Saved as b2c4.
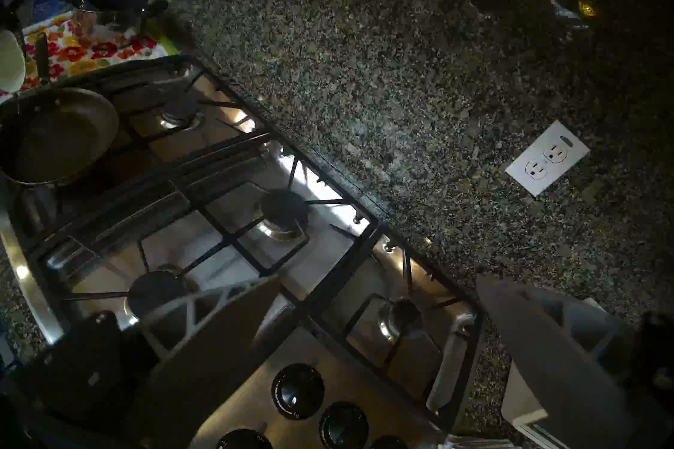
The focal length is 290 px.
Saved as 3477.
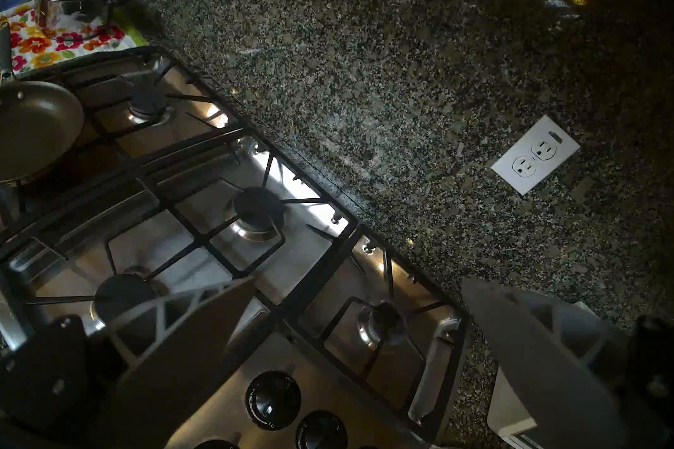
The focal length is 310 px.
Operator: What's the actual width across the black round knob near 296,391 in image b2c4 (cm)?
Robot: Approx. 6.6 centimeters
